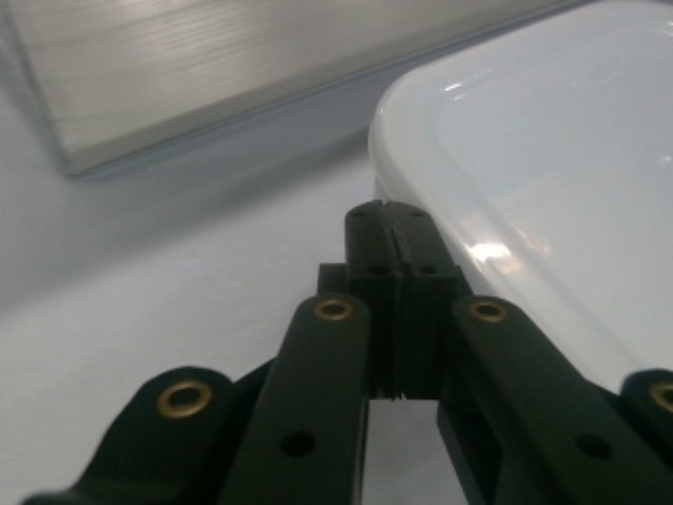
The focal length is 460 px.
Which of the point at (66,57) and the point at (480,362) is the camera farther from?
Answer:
The farther one is the point at (66,57).
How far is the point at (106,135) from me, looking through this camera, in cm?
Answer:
The depth is 17.0 centimetres.
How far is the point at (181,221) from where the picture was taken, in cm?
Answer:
It's roughly 16.9 centimetres from the lens.
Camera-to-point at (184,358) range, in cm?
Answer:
Estimated at 14.2 centimetres.
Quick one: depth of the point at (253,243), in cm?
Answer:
It's 16.5 centimetres away.
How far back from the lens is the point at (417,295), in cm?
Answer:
8.4 centimetres or so.
